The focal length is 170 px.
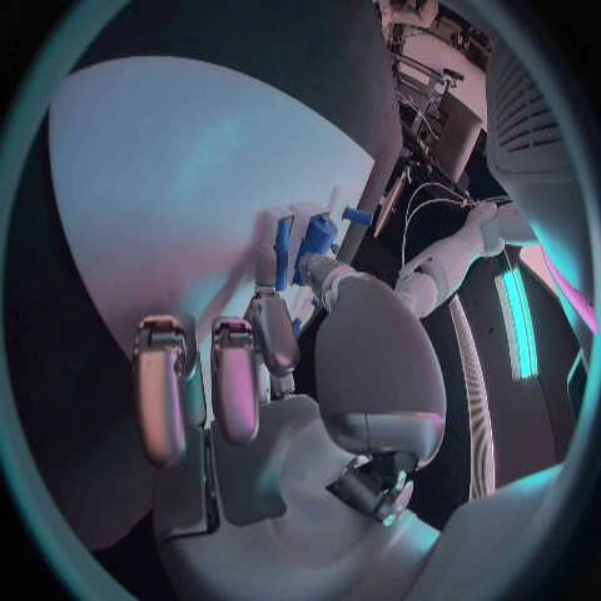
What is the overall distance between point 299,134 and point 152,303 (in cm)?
12.9

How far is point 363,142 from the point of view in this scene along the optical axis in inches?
7.39

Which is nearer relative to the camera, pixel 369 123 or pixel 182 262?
pixel 182 262

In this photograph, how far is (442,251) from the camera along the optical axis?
307 mm

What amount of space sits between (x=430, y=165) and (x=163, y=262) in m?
0.867

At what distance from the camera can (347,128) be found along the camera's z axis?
0.139 m

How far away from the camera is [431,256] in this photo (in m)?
0.315

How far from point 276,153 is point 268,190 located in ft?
0.071

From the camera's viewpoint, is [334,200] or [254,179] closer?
[254,179]

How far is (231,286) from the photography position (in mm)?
126

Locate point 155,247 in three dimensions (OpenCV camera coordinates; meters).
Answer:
(-0.066, -0.019, 0.061)

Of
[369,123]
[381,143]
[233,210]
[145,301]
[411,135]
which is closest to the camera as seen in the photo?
[145,301]

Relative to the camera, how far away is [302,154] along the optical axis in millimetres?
113

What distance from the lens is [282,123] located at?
83 mm

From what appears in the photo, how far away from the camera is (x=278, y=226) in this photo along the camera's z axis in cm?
11.8

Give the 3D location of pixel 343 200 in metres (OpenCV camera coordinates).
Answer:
(0.071, -0.119, 0.233)

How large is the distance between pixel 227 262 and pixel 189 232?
0.037 m

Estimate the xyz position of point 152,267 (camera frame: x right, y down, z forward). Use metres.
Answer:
(-0.071, -0.012, 0.064)

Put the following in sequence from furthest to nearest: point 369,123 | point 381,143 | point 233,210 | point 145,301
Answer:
point 381,143
point 369,123
point 233,210
point 145,301

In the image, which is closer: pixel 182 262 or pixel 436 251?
pixel 182 262

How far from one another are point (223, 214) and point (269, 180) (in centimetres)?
3.8

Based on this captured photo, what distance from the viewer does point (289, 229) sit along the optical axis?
12.8 centimetres
